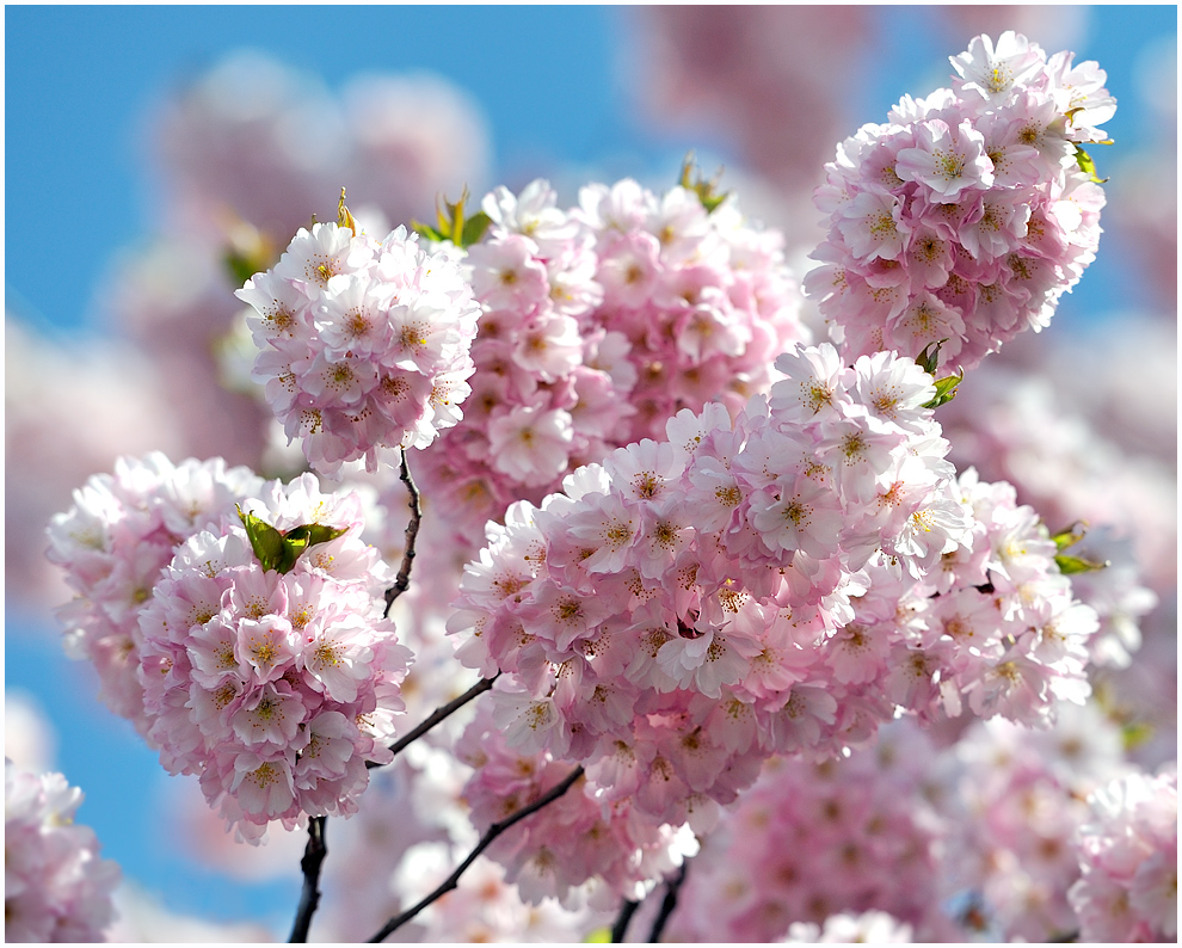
front-most of the blossom sprig @ <603, 331>, the pink blossom cluster @ <769, 592>: The pink blossom cluster
greater camera distance (the surface at <1038, 659>, the surface at <608, 262>): The surface at <608, 262>
the thin twig @ <478, 850> z-depth: 727 mm
distance camera to the surface at <160, 490>: 773 mm
dist the pink blossom cluster @ <769, 592> to the thin twig @ <478, 850>: 193 mm
estimated depth of the surface at <870, 419>: 602 mm
d(the surface at <1038, 659>, the blossom sprig @ <603, 331>): 255 mm
